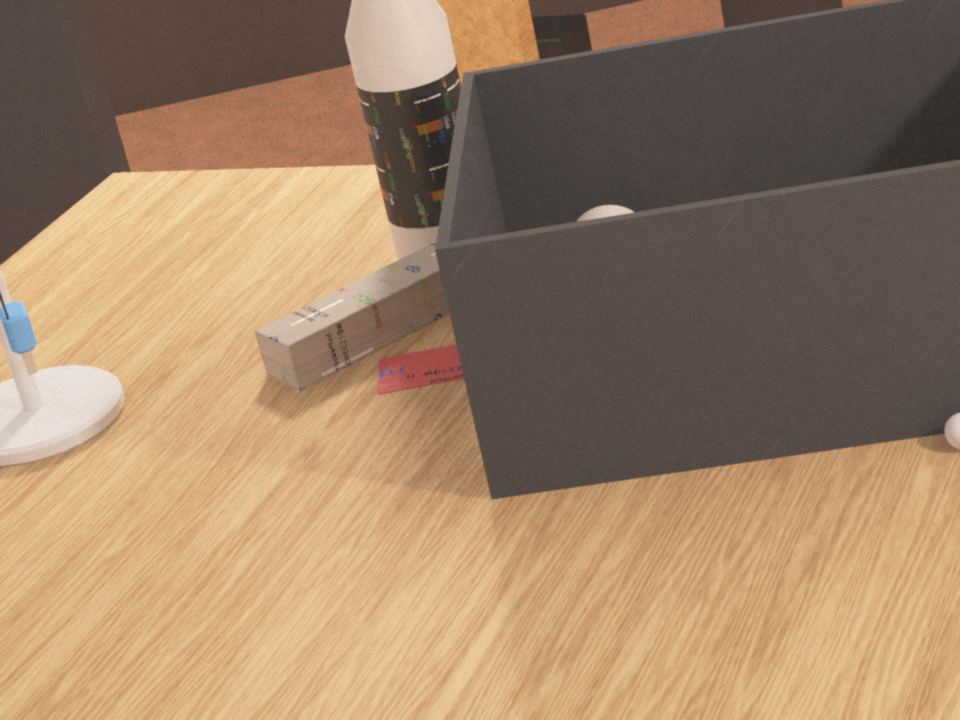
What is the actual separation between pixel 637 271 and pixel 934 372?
186mm

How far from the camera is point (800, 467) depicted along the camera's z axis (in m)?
1.288

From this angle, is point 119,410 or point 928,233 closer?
point 928,233

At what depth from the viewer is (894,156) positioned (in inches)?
59.91

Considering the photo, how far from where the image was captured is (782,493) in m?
1.266

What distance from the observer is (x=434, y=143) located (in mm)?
1592

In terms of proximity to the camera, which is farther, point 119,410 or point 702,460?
point 119,410

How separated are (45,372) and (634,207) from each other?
446 mm

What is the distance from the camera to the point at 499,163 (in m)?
1.538

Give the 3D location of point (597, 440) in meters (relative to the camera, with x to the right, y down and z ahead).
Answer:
(0.071, 0.048, 1.303)

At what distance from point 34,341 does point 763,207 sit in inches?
18.18

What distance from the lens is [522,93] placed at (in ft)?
4.965

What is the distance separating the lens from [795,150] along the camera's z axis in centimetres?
152.3

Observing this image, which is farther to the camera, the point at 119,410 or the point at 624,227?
the point at 119,410

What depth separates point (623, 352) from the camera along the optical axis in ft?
4.183

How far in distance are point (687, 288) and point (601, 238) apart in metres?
0.059

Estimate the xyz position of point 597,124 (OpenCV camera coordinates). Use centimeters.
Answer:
(8.2, -16.5, 152.1)
